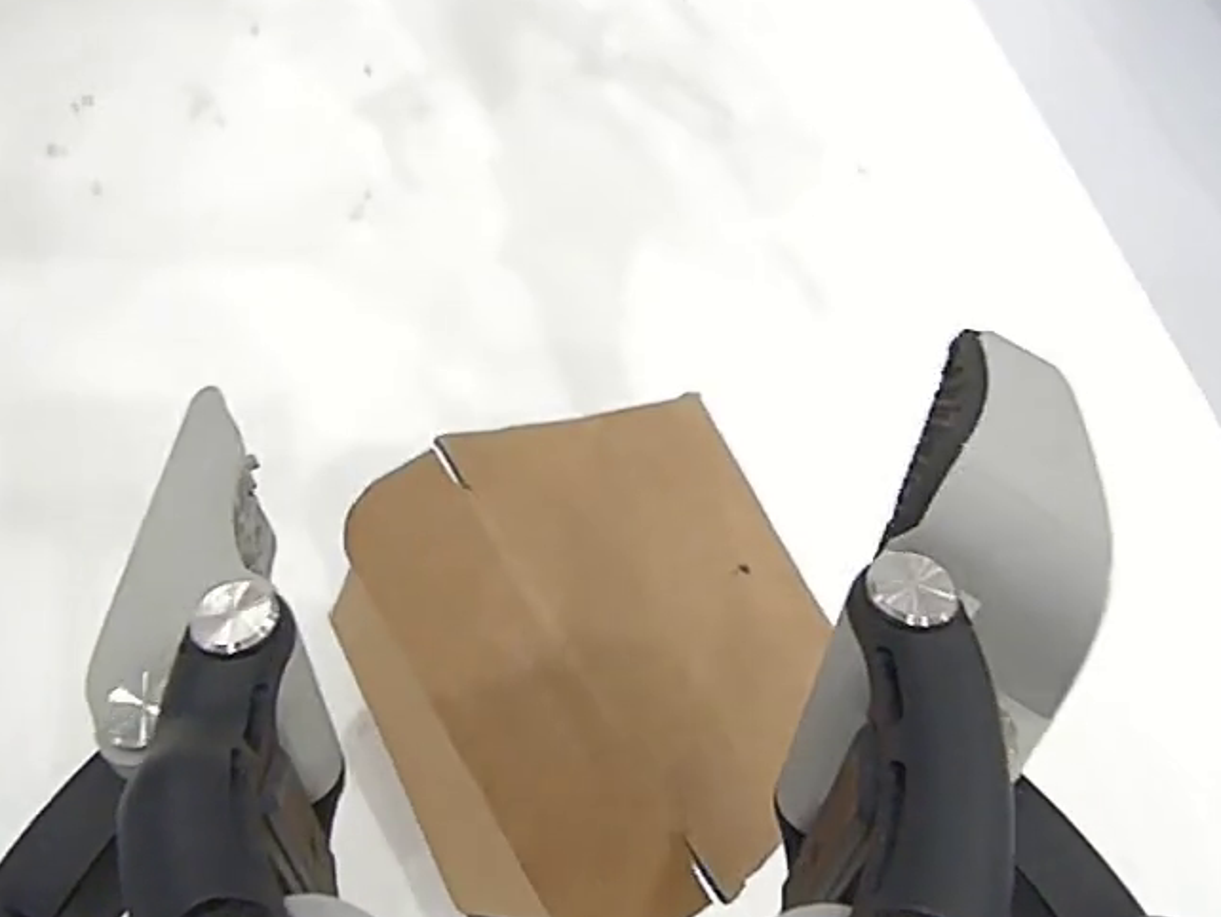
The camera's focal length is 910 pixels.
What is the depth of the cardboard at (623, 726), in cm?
15.5
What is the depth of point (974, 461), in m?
0.092
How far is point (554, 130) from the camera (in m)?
0.343
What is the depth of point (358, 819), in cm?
22.1
